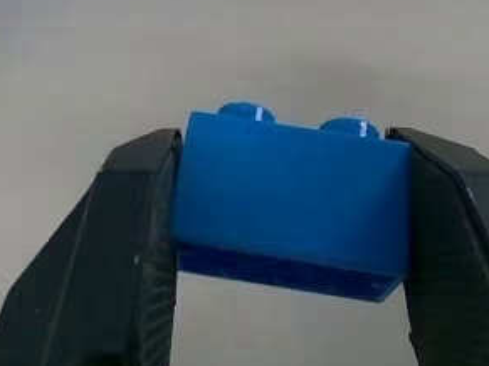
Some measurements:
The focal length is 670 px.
Q: How wide is the small blue block, for grasping purposes? Tell me briefly.
A: I'd put it at 0.9 in.
Q: length the small blue block please
Tell me briefly.
A: My estimate is 1.2 in.
